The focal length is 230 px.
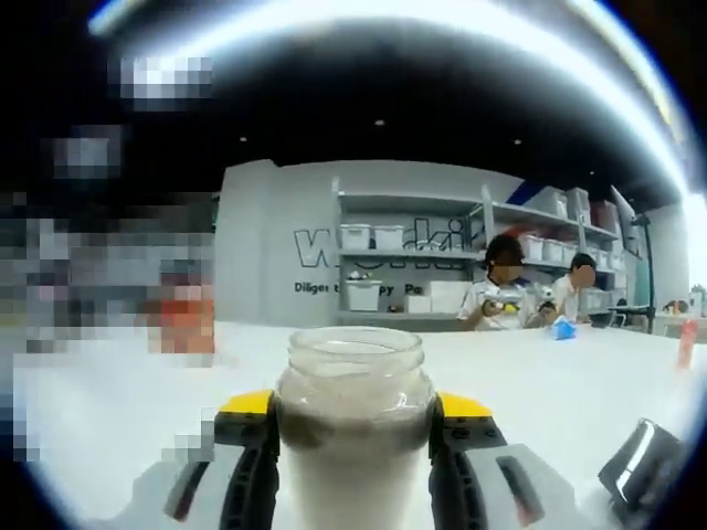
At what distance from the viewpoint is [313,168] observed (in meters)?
2.750

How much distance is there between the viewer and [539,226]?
7.486ft

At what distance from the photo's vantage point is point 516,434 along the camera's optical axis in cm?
20.5

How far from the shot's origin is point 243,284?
8.355 ft

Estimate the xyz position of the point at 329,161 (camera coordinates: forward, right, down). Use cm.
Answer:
(274.0, -33.3, -163.9)

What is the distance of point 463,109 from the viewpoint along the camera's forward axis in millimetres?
1614

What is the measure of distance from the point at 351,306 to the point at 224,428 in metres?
2.052

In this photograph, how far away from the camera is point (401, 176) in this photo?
8.697ft

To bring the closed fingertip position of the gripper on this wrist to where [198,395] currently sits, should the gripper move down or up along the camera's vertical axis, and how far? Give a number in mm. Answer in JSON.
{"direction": "down", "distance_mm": 128}

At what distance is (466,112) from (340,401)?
2.604 meters

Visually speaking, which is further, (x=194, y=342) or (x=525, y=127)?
(x=525, y=127)

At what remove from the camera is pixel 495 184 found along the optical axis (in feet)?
8.353

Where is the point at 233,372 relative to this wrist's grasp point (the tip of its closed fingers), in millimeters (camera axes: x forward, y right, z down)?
(301, -271, 129)

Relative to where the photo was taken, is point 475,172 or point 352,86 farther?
point 475,172

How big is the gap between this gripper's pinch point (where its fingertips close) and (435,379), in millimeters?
376

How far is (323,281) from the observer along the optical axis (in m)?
2.735

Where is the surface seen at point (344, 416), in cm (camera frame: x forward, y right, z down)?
(7.1, -0.4, 4.4)

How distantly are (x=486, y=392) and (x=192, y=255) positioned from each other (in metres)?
4.326

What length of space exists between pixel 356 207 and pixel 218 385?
7.691 ft

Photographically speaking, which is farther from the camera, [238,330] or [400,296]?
[400,296]

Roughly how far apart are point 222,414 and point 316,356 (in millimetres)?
46

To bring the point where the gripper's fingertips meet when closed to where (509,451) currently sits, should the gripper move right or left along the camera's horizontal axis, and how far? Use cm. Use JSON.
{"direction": "right", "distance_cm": 3.8}

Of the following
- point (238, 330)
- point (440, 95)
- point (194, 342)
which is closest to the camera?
point (194, 342)

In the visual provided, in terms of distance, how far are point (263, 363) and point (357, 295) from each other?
1601 millimetres

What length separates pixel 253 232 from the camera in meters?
2.543

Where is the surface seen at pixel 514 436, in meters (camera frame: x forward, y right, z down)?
(0.201, 0.204, 0.193)

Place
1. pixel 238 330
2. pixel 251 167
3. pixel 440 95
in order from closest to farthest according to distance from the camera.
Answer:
1. pixel 238 330
2. pixel 440 95
3. pixel 251 167
